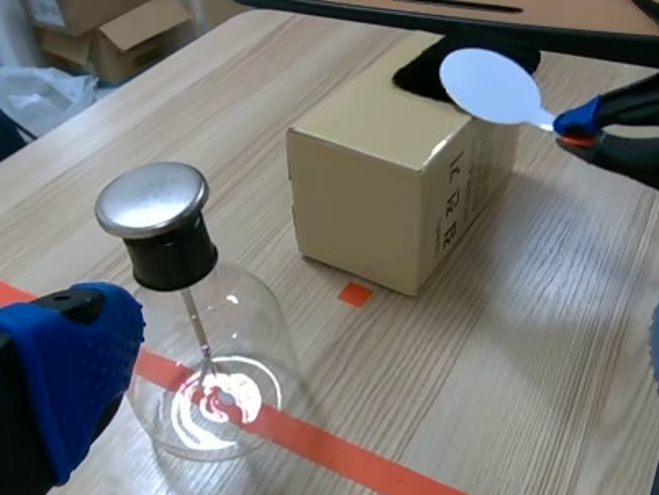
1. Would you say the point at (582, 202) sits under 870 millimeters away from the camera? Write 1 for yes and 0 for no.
1
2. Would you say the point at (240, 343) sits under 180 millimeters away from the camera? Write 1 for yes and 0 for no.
0
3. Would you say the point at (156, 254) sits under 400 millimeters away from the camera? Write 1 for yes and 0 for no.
1
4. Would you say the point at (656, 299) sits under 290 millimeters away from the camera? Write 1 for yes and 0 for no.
0
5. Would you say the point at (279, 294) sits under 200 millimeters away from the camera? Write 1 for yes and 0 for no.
0
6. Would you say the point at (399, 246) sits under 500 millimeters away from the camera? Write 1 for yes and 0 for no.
1
